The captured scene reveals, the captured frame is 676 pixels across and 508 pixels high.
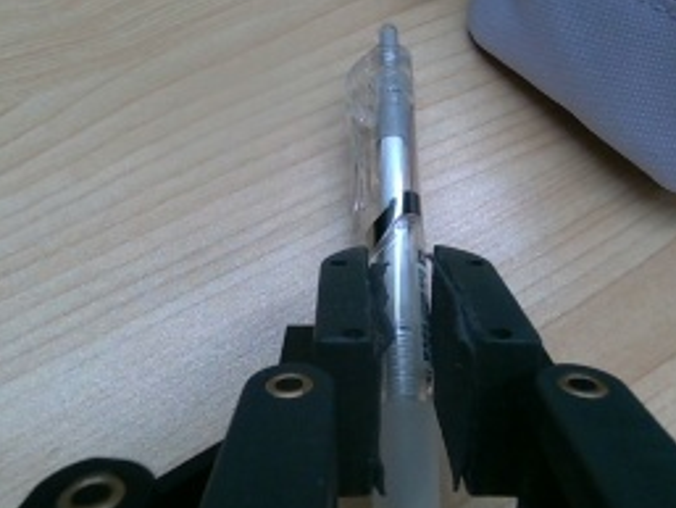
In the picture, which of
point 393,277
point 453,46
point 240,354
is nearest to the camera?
point 393,277

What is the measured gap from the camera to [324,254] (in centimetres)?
13.3

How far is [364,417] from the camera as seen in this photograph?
0.08 m

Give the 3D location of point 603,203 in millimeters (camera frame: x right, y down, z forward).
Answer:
(66, -12, 140)

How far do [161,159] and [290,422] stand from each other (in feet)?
0.33

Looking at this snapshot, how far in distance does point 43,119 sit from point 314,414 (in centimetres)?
12.8

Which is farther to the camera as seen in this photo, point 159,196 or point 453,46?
point 453,46

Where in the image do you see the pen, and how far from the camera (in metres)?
(390,172), 0.111 metres

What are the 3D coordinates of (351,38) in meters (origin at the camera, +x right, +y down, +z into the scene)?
(0.004, -0.063, 0.169)

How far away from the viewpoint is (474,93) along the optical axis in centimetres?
15.8

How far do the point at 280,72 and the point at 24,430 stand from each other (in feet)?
0.36

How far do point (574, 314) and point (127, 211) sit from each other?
4.20 inches

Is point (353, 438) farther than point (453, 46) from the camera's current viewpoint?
No

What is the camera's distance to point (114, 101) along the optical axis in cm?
15.6

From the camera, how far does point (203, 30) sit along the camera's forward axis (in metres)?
0.17

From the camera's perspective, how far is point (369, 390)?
0.08 meters

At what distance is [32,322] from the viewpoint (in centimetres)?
12.4

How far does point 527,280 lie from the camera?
13.0 cm
